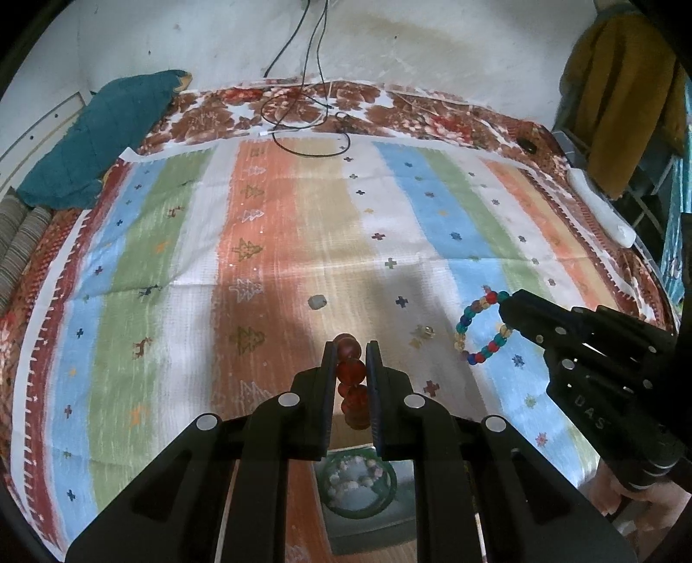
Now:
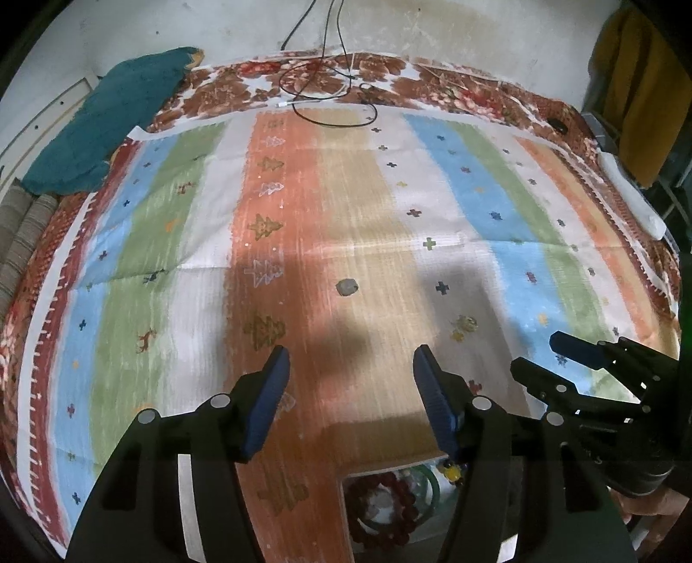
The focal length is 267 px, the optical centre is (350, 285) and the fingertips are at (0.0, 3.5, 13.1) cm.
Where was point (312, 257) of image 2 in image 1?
[287, 276]
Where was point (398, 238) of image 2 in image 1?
[363, 259]
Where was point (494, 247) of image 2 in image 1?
[452, 265]
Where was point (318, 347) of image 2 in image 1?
[293, 353]
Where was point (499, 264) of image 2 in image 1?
[456, 279]
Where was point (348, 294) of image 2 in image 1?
[318, 307]
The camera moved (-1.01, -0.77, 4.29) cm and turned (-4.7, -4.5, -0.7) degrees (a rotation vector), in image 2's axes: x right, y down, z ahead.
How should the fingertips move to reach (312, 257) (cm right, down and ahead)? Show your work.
Same point in image 1: (287, 276)
Lens distortion: small
With the camera's turn undone = (287, 276) rotated by (4.7, 4.5, 0.7) degrees = (309, 254)
Shift in x = 309 − 312 = -3 px, too small to triangulate
Depth by eye ≈ 28.5 cm
Right of the camera ≈ -4.2 cm
Down from the camera ≈ -3.1 cm
Offset = (right, down, depth) − fingertips = (-4.2, -3.1, 28.5) − (0.0, 3.5, 13.1) = (-4.2, -6.6, 15.4) cm
Would the fingertips close on that exact spot? no
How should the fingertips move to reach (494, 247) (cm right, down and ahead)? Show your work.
Same point in image 1: (452, 265)
Lens distortion: too large to triangulate
Depth by eye ≈ 30.5 cm
Right of the camera ≈ 18.5 cm
Down from the camera ≈ -4.9 cm
Offset = (right, down, depth) − fingertips = (18.5, -4.9, 30.5) − (0.0, 3.5, 13.1) = (18.5, -8.4, 17.4) cm
Would the fingertips close on that exact spot? no
